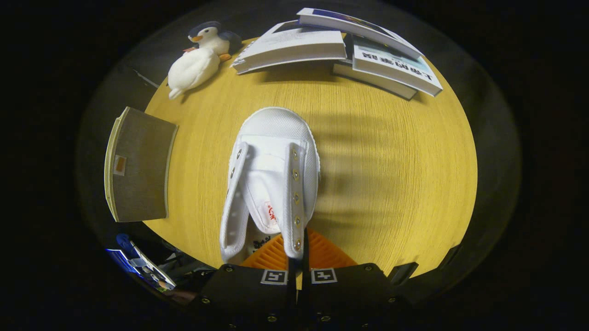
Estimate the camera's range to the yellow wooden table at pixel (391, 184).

19.3cm

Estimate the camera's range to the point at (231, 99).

26.0cm

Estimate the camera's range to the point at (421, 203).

17.9cm

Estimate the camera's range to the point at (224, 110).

25.8cm

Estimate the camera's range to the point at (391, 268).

16.6cm

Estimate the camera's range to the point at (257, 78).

25.8cm

